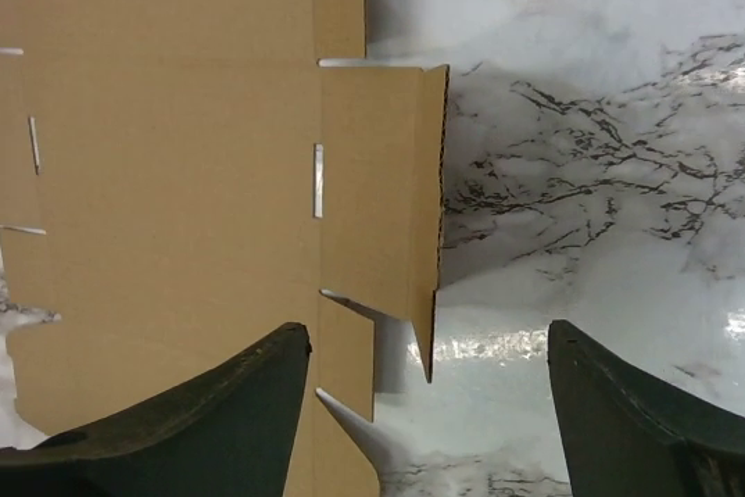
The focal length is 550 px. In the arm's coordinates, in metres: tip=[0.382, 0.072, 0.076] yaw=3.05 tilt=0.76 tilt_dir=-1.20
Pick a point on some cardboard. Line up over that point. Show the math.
Cardboard: pixel (171, 83)
Where the gripper would land: (495, 281)
Offset right in the picture: about -0.149 m
Offset up in the picture: about 0.079 m
Picture right, in the arm's axes = (cos(yaw), sin(yaw)) = (cos(3.05), sin(3.05)) = (-0.996, 0.091)
Picture up, in the arm's axes = (-sin(yaw), cos(yaw)) = (-0.091, -0.996)
Move = offset right * picture right + offset up * picture up = -0.149 * (-0.996, 0.091) + 0.079 * (-0.091, -0.996) = (0.141, -0.092) m
New position = tip + move = (0.382, 0.072) + (0.141, -0.092) = (0.523, -0.020) m
Length of the move = sqrt(0.141^2 + (-0.092)^2) = 0.168 m
Lined up before moving (within 0.02 m)? 0.168 >= 0.02, so no
